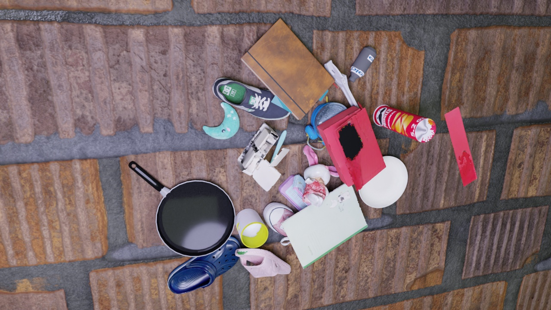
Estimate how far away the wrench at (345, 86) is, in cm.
118.9
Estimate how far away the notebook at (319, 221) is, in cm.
122.0
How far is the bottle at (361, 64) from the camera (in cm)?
117.2
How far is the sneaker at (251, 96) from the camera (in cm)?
109.7
